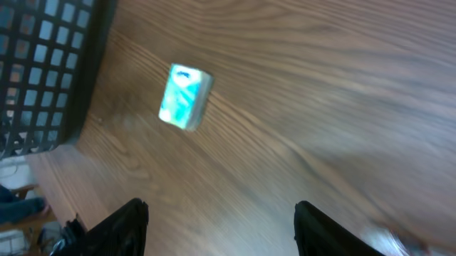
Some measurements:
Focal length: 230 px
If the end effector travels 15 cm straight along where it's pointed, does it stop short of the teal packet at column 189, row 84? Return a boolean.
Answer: True
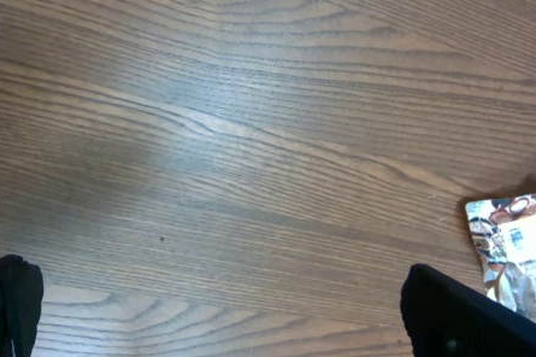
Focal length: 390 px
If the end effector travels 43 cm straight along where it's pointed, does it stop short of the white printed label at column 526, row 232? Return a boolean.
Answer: False
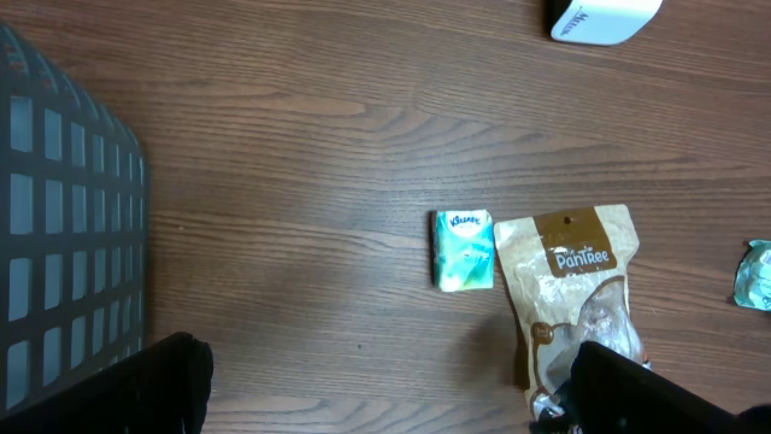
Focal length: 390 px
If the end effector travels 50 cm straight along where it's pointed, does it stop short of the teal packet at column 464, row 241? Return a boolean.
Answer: False
